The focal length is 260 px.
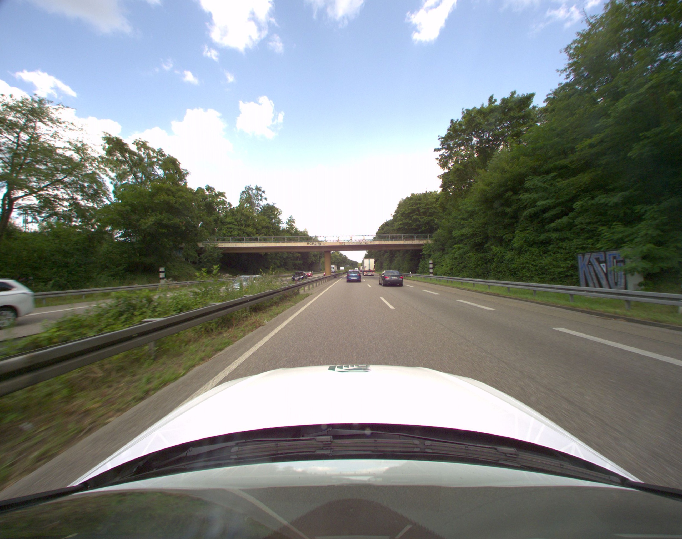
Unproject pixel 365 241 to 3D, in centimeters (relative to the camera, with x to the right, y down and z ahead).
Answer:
(315, -416, 4153)

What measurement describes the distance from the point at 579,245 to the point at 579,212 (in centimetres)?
329

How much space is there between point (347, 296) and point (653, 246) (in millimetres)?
13001

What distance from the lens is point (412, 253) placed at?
51253mm

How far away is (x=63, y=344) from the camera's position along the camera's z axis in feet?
8.68

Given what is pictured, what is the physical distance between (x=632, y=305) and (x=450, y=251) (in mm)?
22154

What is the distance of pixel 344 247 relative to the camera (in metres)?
43.2

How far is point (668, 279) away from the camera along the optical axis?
9528 mm

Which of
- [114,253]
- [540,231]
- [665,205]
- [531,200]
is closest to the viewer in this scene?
[665,205]

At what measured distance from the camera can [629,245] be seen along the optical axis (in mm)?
9908

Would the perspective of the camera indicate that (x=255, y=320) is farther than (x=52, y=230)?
No

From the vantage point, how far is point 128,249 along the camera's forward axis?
75.6ft

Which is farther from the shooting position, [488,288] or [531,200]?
[488,288]

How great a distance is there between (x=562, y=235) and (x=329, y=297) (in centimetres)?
1294

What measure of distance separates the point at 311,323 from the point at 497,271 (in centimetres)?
1797

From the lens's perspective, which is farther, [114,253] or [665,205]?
[114,253]

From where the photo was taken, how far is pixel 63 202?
53.8 ft

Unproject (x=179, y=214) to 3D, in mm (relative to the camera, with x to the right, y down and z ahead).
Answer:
(-16085, -5124, 24724)

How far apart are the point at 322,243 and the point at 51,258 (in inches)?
1144

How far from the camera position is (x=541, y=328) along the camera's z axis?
21.2 feet

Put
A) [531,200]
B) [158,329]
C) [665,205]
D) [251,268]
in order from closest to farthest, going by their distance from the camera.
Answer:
[158,329] → [665,205] → [531,200] → [251,268]

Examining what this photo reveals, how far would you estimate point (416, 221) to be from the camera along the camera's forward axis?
167 feet

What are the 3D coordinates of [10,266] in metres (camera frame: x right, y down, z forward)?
(-19.50, -0.06, 14.83)
